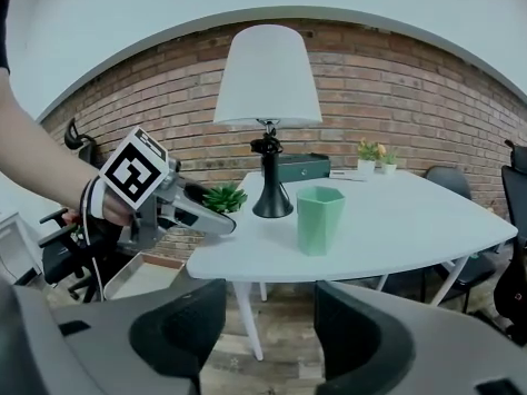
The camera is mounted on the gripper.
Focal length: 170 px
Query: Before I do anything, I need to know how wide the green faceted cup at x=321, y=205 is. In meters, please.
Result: 0.055 m.
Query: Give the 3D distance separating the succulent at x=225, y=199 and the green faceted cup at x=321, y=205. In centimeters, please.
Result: 14.9 cm.
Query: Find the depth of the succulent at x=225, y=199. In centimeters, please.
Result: 26.3 cm.
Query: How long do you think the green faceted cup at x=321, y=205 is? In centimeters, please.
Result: 10.4 cm.
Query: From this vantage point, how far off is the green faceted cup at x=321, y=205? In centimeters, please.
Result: 20.1 cm.
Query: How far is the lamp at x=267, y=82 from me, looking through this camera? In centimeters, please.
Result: 22.6 cm.
